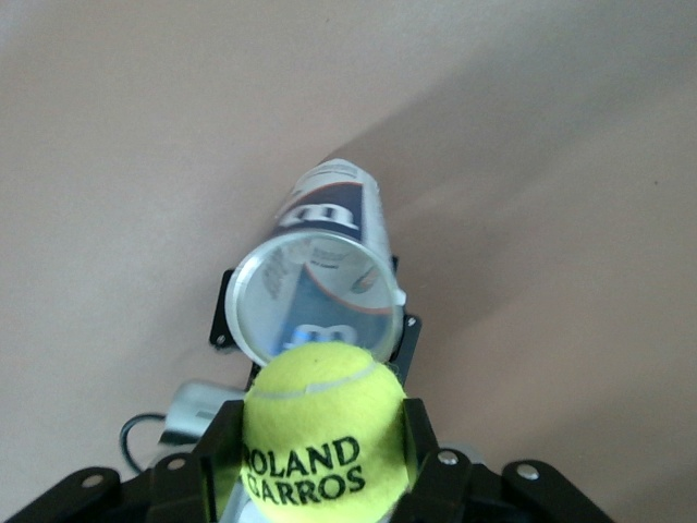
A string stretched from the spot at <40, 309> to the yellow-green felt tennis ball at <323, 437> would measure 16.6 inches.
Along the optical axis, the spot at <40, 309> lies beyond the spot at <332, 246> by 9.2 inches.
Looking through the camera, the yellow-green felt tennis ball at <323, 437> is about 5.1 inches away.
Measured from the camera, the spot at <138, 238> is 15.3 inches away.
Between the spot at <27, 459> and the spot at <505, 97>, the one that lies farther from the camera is the spot at <27, 459>.
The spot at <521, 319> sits 16.5 inches from the camera.
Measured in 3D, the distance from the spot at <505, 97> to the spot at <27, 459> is 25.5 inches.
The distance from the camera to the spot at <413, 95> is 13.4 inches.
